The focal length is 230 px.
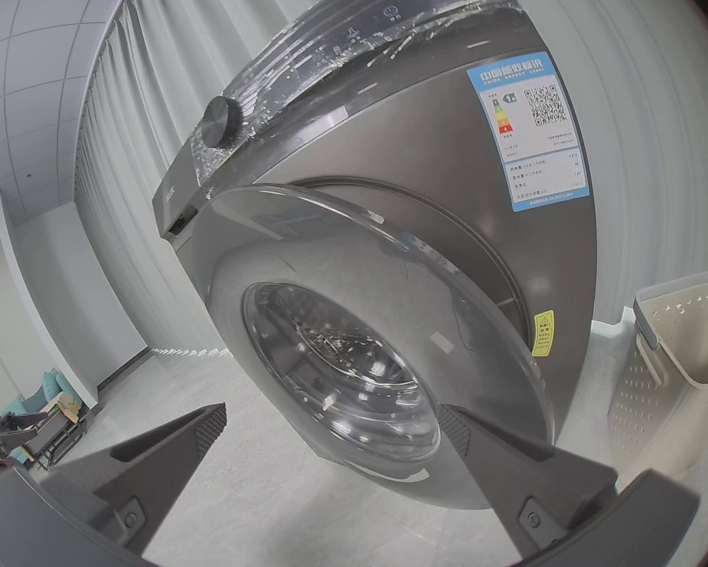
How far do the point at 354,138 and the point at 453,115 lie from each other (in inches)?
3.12

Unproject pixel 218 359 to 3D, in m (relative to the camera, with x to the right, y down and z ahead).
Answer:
(-1.108, 0.626, 1.632)

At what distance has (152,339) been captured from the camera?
95.03 inches

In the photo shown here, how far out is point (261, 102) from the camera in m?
0.176

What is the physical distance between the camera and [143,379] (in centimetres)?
178.5

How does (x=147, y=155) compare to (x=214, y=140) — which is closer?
(x=214, y=140)

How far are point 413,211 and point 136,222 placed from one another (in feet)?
6.896

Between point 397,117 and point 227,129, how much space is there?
0.169m

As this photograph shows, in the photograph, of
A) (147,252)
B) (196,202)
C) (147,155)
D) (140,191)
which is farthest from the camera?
(147,252)

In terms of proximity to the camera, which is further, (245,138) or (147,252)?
(147,252)

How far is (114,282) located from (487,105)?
4.004 metres

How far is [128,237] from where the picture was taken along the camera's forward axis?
4.788 feet

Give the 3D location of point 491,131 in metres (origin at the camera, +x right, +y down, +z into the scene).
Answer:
(0.102, -0.108, 0.136)

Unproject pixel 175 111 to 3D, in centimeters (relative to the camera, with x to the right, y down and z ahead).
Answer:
(-83.8, -86.1, 75.2)

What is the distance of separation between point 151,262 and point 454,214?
7.114 ft

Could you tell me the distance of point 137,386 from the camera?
169.1cm

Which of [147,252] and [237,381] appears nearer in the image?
[237,381]

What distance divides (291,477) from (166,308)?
6.471ft

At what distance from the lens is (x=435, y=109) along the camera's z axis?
0.142 meters

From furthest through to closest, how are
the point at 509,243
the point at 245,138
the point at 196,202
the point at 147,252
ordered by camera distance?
the point at 147,252
the point at 196,202
the point at 245,138
the point at 509,243

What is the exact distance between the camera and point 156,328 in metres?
2.101

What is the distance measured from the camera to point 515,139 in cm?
13.1

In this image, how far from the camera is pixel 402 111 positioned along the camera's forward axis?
15.1cm
